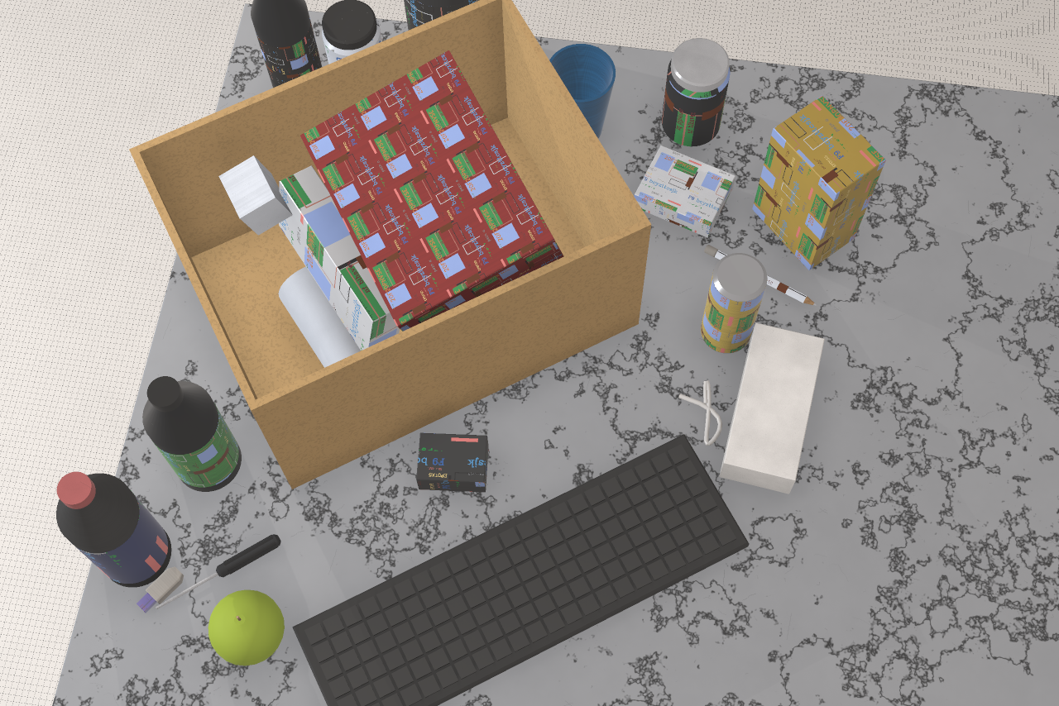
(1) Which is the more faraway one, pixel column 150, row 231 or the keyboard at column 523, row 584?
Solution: Pixel column 150, row 231.
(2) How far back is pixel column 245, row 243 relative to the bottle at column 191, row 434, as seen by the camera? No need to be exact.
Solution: 0.2 meters.
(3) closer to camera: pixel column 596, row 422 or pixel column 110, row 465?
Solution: Pixel column 596, row 422.
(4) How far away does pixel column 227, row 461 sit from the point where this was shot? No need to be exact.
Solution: 1.4 meters.
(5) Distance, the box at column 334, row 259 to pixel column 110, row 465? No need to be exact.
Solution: 0.9 meters.
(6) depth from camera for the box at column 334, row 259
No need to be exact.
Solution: 1.4 meters.
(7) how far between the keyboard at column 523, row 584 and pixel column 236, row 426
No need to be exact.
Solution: 0.3 meters.
